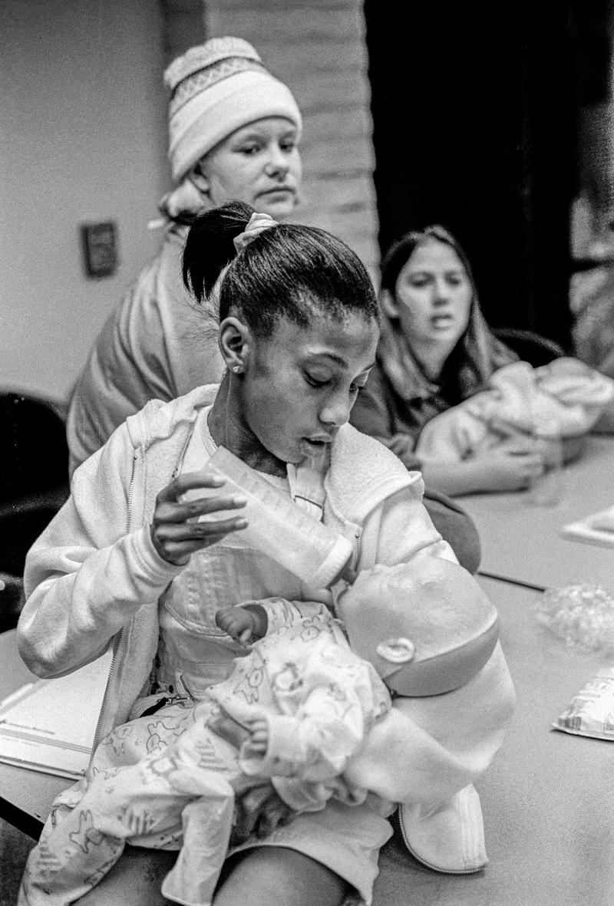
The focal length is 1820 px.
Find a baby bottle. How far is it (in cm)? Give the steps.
Position in the image: (283, 525)
Edges: (212, 456), (335, 577)
Apparent size = sqrt((335 - 212)^2 + (577 - 456)^2) = 173 px
Actual size ≈ 14.3 cm
Distance from the camera = focal length * actual size / apparent size = 1820 * 14.3 / 173 = 150.4 cm
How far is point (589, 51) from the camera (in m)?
2.855
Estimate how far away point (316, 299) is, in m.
1.489
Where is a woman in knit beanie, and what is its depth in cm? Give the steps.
Position in the image: (205, 171)
Edges: (70, 472), (255, 51)
Apparent size = sqrt((255 - 70)^2 + (472 - 51)^2) = 460 px
Actual size ≈ 54.3 cm
Distance from the camera = focal length * actual size / apparent size = 1820 * 54.3 / 460 = 214.8 cm
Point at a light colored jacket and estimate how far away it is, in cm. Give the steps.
Position in the image: (130, 581)
Edges: (57, 516), (510, 701)
Apparent size = sqrt((510 - 57)^2 + (701 - 516)^2) = 489 px
Actual size ≈ 42.1 cm
Distance from the camera = focal length * actual size / apparent size = 1820 * 42.1 / 489 = 156.7 cm
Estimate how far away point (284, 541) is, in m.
1.502
